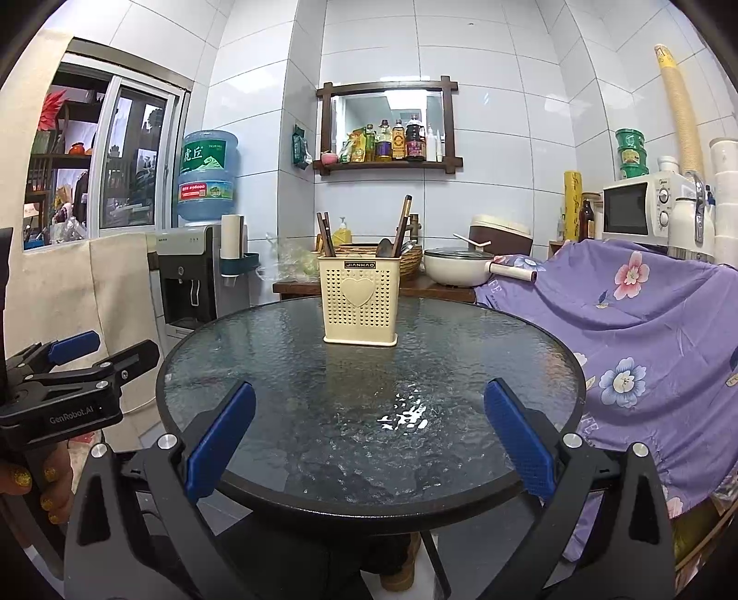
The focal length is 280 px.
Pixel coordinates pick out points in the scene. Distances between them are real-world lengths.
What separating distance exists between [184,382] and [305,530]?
0.941ft

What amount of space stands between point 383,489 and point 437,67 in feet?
5.91

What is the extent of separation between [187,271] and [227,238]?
22.2cm

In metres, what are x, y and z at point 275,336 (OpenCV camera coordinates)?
(-0.189, 0.078, 0.549)

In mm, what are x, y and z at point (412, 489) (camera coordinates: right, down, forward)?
(36, 160, 196)

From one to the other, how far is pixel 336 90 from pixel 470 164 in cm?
85.5

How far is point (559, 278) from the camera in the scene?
0.88m

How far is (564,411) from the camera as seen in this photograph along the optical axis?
274 mm

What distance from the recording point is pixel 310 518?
16.6cm

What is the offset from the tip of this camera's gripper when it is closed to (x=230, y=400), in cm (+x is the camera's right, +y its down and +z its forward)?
(-5.4, 0.3, -3.5)

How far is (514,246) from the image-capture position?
43.92 inches

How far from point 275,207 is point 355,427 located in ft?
3.50

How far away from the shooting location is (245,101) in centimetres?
103.4

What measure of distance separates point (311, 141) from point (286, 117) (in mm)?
290

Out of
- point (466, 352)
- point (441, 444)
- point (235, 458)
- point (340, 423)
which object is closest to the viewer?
point (235, 458)

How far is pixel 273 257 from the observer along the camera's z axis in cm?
117.2

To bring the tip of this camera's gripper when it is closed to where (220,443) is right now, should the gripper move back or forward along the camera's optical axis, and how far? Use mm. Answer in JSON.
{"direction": "back", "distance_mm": 49}

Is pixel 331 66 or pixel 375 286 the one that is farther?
pixel 331 66

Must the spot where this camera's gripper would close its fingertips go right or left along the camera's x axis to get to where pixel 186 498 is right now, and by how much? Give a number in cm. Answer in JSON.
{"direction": "left", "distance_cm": 4.8}

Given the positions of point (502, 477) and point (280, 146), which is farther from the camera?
point (280, 146)

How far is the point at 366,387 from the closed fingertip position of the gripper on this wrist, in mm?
253

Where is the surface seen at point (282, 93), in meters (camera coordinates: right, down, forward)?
(-0.389, -0.923, 0.999)

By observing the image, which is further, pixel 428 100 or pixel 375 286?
pixel 428 100

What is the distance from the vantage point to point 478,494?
17.9cm

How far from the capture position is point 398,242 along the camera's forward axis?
49.9cm

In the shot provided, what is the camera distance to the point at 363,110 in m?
1.34

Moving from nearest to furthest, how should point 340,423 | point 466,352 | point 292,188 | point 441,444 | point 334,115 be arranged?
point 441,444 → point 340,423 → point 466,352 → point 292,188 → point 334,115
